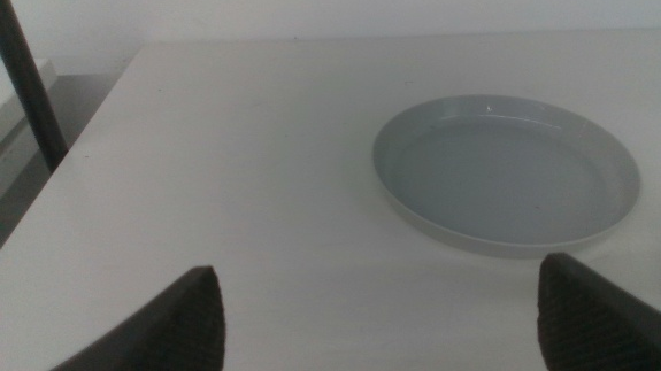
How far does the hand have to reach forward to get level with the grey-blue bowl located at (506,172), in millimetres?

Approximately 253 millimetres.

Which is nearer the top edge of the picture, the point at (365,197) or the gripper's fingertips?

The point at (365,197).

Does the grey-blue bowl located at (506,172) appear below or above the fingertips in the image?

Above.

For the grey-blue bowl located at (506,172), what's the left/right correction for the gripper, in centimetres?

9.8 centimetres right.

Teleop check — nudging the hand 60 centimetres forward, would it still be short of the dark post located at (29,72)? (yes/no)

No.

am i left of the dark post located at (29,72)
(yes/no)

No.

